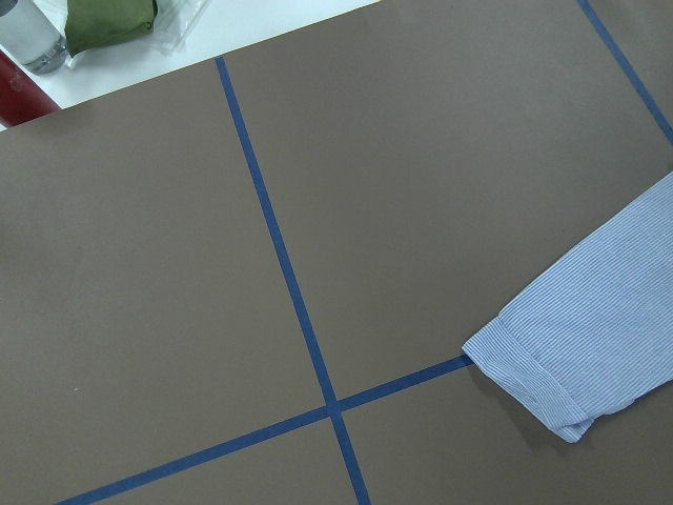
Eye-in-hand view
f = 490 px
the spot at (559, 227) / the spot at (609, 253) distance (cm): 4.8
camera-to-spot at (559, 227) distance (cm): 45.9
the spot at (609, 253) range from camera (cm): 44.6
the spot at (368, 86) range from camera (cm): 51.9
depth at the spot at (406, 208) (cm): 47.5
